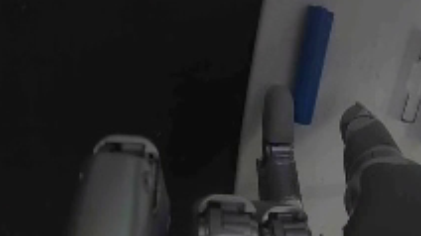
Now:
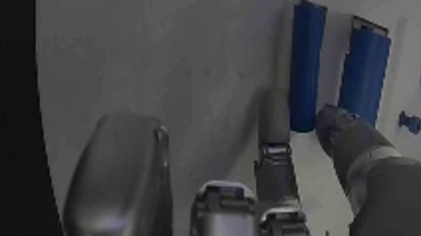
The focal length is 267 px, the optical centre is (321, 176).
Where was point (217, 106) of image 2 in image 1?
[359, 93]
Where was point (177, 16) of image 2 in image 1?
[349, 23]
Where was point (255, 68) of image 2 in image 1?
[385, 73]
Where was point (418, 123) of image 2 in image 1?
out of view
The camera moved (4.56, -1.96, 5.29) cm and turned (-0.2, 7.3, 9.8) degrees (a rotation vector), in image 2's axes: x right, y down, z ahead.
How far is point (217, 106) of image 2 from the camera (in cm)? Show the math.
In image 1: (359, 93)
Lens distortion: too large to triangulate
Depth by eye ≈ 12.3 cm
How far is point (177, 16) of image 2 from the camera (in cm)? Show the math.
In image 1: (349, 23)
Lens distortion: too large to triangulate
Depth by eye ≈ 9.6 cm
